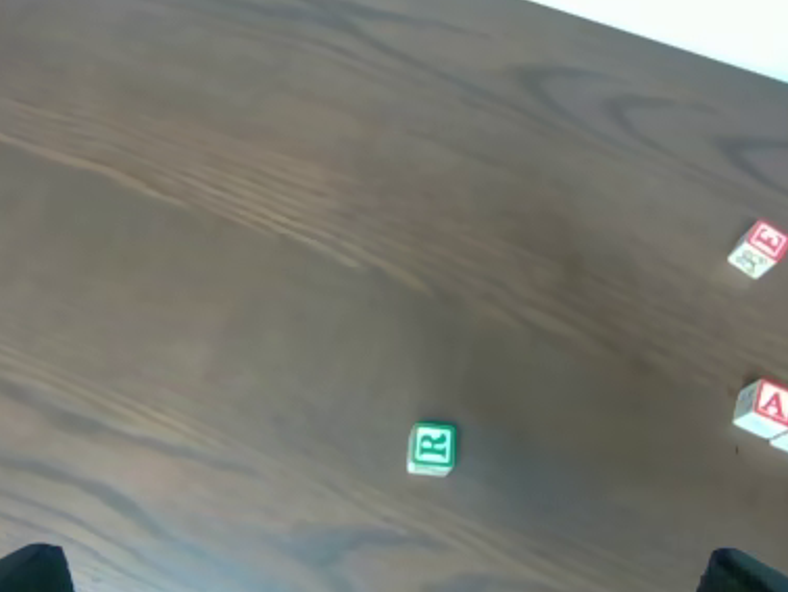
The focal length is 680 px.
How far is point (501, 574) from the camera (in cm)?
47.0
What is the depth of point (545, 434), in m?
0.509
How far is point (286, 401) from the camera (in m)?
0.510
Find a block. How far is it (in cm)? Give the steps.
Position in the image: (764, 405)
Opposite edges: (755, 432), (775, 386)
Apparent size = √((775 - 755)² + (432 - 386)²) = 50 px
True size ≈ 3.7 cm
Distance = focal length × true size / apparent size = 680 × 3.7 / 50 = 50.3 cm
